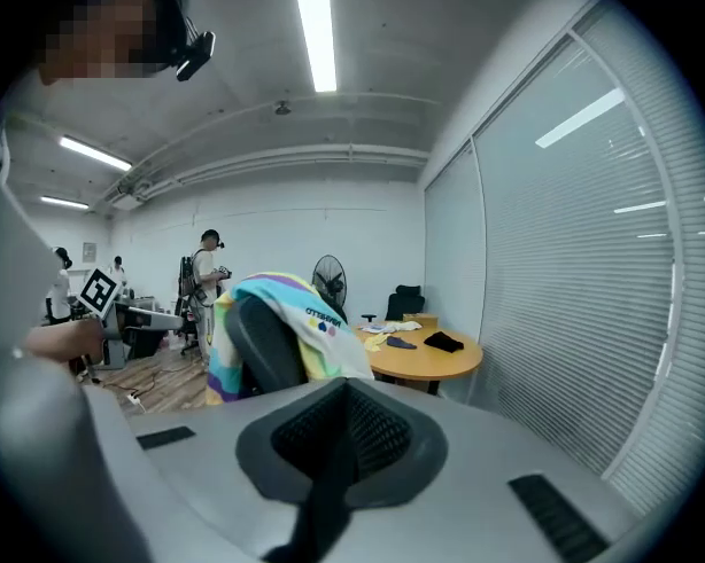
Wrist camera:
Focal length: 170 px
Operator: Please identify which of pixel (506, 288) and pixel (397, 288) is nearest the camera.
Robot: pixel (506, 288)
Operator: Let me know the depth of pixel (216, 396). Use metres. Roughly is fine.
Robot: 0.2 metres
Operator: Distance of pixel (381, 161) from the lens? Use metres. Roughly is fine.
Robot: 2.1 metres
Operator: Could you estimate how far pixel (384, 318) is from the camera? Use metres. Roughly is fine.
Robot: 2.5 metres
